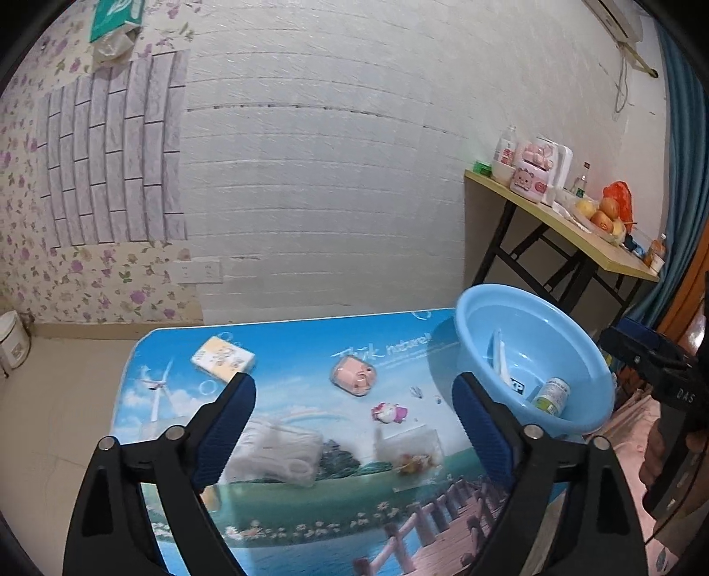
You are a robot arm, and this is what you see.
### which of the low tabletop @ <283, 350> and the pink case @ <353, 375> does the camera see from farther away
The low tabletop.

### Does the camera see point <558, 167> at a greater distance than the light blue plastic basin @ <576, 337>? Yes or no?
Yes.

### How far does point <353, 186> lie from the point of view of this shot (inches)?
~30.2 in.

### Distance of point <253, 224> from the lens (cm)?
~76.2 cm.

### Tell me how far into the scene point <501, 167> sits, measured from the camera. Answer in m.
~0.676 m.

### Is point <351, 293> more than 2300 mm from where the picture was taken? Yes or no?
No.

